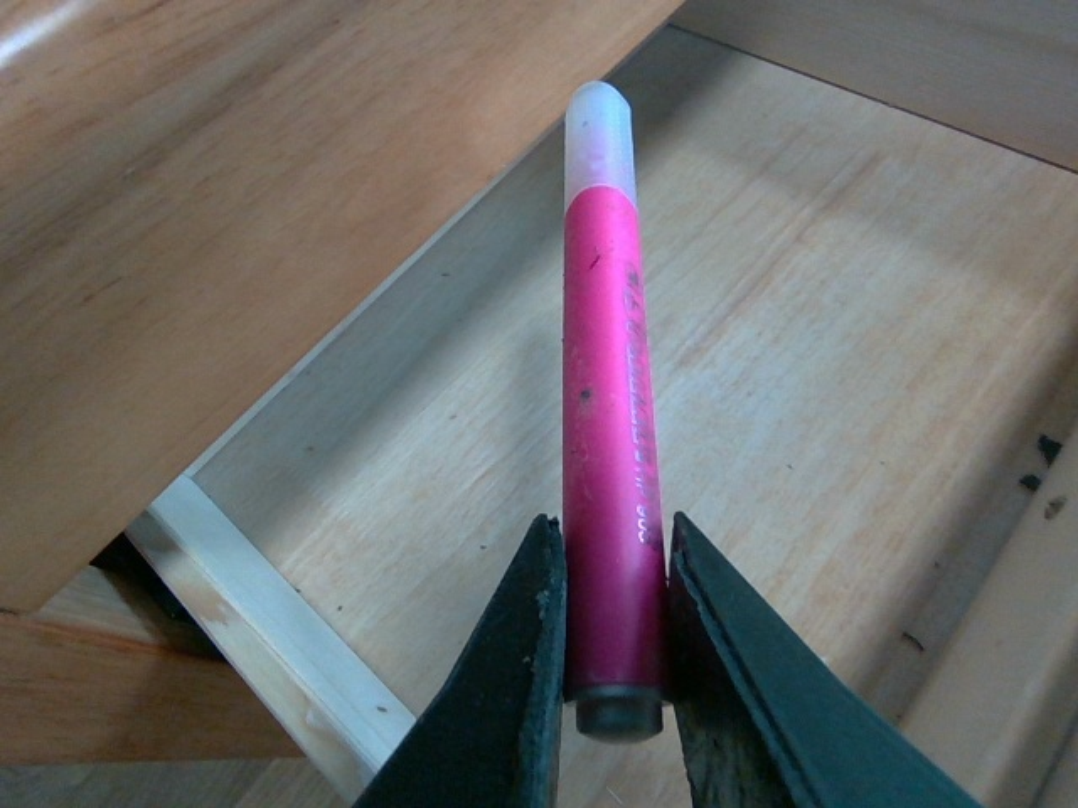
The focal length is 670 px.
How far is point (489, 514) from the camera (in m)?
0.258
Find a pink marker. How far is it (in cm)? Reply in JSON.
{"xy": [612, 463], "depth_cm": 10.1}
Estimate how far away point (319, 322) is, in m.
0.164
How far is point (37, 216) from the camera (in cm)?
9.3
